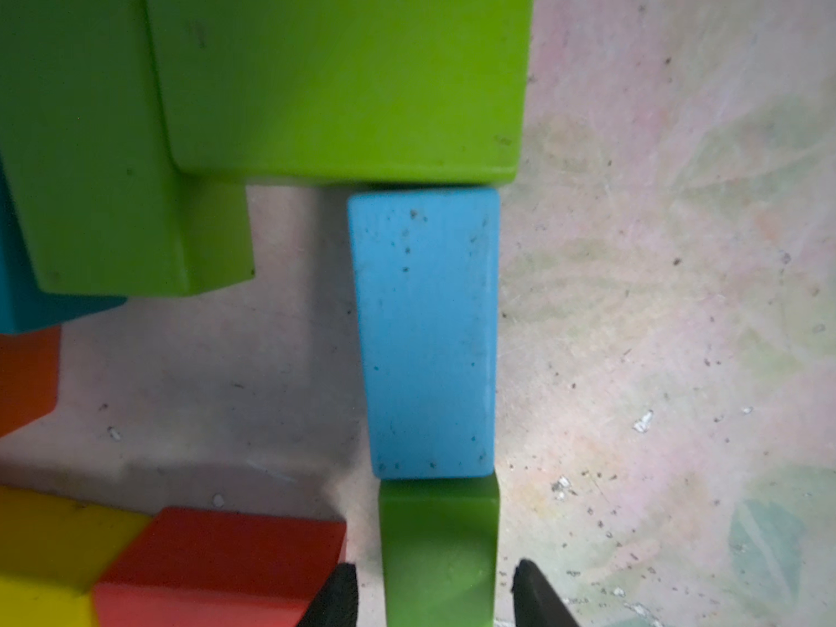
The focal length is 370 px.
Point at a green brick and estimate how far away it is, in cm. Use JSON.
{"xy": [438, 568], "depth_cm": 9.1}
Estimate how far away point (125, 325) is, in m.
0.100
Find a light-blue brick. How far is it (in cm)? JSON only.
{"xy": [427, 333], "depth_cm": 7.3}
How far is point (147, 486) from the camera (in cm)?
11.7
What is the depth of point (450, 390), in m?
0.078
